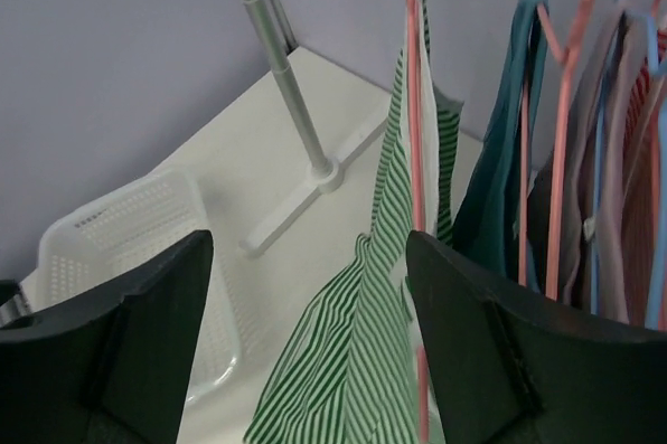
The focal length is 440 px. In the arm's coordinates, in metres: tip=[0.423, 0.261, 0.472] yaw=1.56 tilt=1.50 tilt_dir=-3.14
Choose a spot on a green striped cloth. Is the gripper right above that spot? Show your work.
Green striped cloth: at (343, 387)
Where the gripper would land: (401, 423)
Gap right in the image ≈ -0.063 m
Gap up in the image ≈ 0.037 m
Image right, in the arm's axes = (cos(yaw), sin(yaw)) = (cos(1.56), sin(1.56)) = (0.011, 1.000)
Image up, in the arm's axes = (-sin(yaw), cos(yaw)) = (-1.000, 0.011)
Move = gap right × image right + gap up × image up = -0.063 × (0.011, 1.000) + 0.037 × (-1.000, 0.011) = (-0.038, -0.063) m
Target = tip + move = (0.423, 0.261) + (-0.038, -0.063) = (0.385, 0.198) m
Distance to move = √((-0.038)² + (-0.063)²) = 0.074 m
Lined up (within 0.02 m)? 0.074 ≥ 0.02, so no
